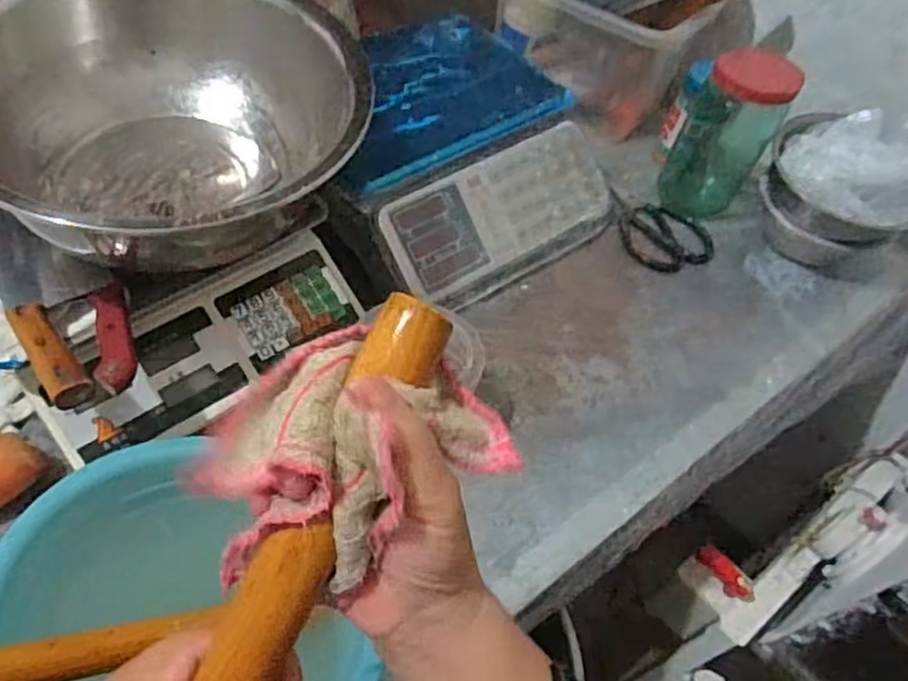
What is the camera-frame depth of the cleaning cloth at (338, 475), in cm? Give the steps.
Edge pixels: (219, 577), (468, 384)
Physical span parallel to the image plane ≈ 13.0 cm
Span in the image = √((468 - 219)² + (577 - 384)²) = 315 px
Focal length ≈ 690 px
Distance from the camera = focal length × physical span / span in the image = 690 × 13.0 / 315 = 28.5 cm
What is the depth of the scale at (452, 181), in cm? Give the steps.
Edge pixels: (373, 35), (508, 286)
Physical span parallel to the image plane ≈ 33.6 cm
Span in the image = √((508 - 373)² + (286 - 35)²) = 285 px
Distance from the camera = focal length × physical span / span in the image = 690 × 33.6 / 285 = 81.3 cm
